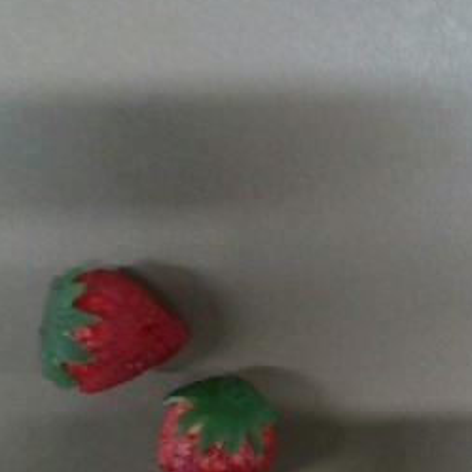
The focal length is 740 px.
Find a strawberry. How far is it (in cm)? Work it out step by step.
Position in the image: (105, 332)
Edge pixels: (40, 329), (184, 329)
Size in the image = 184 − 40 = 144 px
Actual size ≈ 3.6 cm
Depth = focal length × actual size ÷ size in the image = 740 × 3.6 ÷ 144 = 18.5 cm
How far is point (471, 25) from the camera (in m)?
0.180
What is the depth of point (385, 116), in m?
0.186
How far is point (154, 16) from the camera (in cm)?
18.1
